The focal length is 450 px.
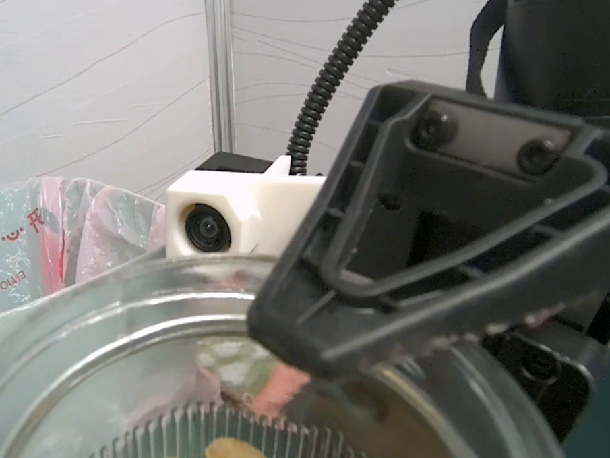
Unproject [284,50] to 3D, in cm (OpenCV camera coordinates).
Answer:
(-4.4, -28.8, 81.3)

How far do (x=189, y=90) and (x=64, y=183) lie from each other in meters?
0.542

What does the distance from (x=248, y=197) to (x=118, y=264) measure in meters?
0.204

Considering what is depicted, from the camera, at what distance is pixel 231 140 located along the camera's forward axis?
3.005 feet

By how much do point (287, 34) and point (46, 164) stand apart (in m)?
0.447

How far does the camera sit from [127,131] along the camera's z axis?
0.722 meters

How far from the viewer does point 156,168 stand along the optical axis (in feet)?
2.584

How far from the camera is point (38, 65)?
576 millimetres

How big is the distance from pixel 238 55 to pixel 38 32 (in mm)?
376

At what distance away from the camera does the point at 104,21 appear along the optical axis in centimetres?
65.7

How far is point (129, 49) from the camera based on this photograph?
70.3 cm

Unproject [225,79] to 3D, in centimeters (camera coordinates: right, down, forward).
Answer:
(-15.9, -26.8, 87.8)

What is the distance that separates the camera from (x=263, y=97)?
0.858 m

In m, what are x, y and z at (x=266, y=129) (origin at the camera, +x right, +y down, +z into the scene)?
(-0.079, -0.175, 0.868)

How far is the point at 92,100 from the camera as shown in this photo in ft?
2.157

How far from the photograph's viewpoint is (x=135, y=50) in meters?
0.713
